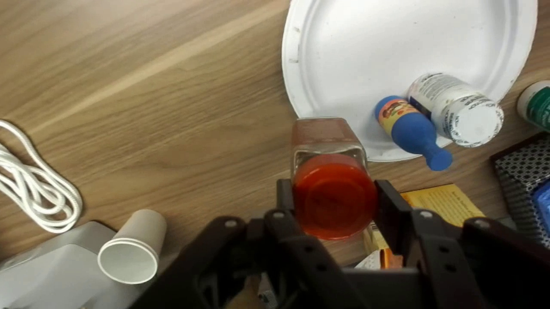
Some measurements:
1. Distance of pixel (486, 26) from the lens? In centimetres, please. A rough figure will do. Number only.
28
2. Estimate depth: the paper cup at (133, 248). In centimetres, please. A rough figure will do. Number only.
35
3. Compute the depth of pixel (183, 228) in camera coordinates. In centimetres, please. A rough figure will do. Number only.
40
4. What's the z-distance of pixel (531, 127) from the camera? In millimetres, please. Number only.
335
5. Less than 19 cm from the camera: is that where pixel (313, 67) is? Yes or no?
no
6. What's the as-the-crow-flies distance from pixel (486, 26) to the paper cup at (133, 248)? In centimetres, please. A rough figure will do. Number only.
41
